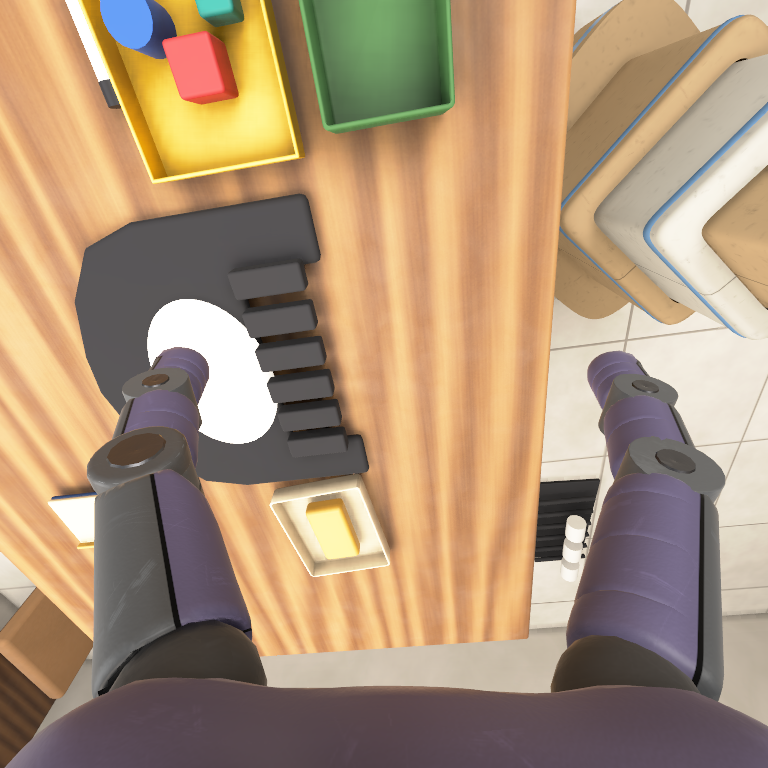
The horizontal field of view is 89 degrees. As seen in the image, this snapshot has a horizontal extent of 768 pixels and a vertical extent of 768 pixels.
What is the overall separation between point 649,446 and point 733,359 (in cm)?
164.5

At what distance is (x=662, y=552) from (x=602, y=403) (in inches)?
2.59

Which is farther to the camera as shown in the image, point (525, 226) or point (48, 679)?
point (48, 679)

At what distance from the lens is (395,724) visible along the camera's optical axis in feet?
0.119

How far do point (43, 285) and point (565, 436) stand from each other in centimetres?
152.5

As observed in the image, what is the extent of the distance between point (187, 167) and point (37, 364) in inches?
11.12

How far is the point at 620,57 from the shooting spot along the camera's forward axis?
0.745m

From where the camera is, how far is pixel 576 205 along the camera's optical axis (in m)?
0.622

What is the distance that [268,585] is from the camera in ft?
2.038

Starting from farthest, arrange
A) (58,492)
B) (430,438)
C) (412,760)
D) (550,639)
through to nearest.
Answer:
(550,639) → (58,492) → (430,438) → (412,760)

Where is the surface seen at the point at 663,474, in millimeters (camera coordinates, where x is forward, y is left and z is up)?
(79, -57, -18)

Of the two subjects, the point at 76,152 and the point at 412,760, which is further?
the point at 76,152

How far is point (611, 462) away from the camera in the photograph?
3.79 inches

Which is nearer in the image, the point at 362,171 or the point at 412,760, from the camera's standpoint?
the point at 412,760

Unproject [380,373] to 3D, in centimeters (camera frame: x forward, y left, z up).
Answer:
(41.9, 0.4, 1.1)

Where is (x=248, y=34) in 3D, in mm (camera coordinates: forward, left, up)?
(275, 96, 249)

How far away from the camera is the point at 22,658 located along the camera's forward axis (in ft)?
4.692

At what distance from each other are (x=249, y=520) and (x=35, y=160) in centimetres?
44.8

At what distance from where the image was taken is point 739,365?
1.307 metres

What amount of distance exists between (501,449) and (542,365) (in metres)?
0.119

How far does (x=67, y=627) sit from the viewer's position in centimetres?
162.2

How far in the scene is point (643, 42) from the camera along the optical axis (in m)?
0.733

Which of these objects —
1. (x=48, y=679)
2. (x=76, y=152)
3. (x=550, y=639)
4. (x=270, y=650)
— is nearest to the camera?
(x=76, y=152)
